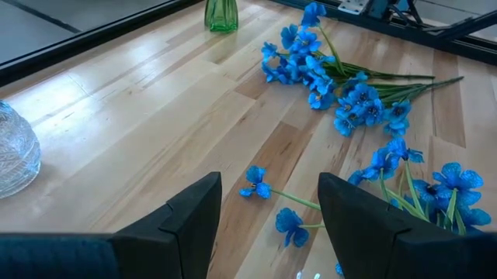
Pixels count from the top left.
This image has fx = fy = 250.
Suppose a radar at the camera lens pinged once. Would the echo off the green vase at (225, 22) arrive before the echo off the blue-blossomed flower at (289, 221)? no
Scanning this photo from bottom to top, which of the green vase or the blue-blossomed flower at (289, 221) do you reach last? the green vase
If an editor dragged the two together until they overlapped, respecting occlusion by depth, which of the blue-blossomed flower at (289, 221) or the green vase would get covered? the green vase
